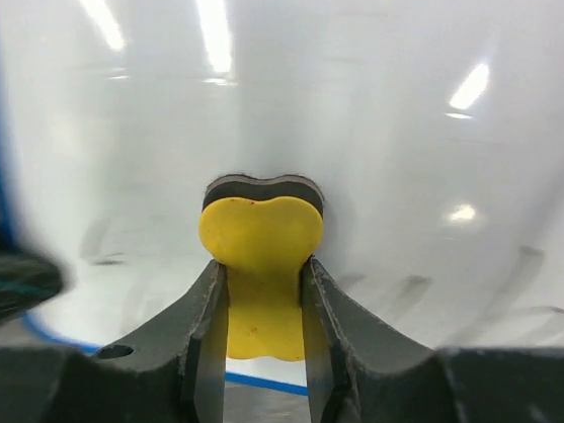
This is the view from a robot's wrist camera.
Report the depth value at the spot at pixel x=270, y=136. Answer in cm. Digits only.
14

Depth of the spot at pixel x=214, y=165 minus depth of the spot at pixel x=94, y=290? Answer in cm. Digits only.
-3

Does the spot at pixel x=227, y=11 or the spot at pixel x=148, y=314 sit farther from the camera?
spot at pixel x=148, y=314

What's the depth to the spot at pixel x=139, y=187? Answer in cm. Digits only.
15

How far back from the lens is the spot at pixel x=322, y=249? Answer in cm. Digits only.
16

